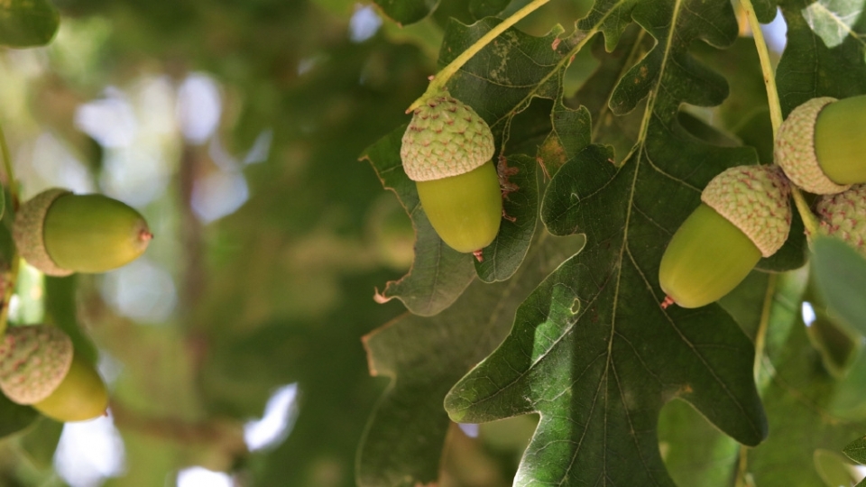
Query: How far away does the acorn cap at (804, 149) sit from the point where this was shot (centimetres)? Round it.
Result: 23 centimetres.
